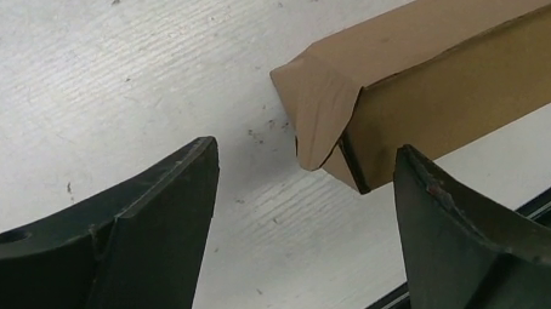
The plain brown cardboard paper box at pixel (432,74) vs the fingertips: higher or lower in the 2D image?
higher
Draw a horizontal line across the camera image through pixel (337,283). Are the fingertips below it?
no
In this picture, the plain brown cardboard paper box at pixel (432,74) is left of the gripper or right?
right
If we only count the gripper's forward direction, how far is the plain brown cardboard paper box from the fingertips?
4 centimeters
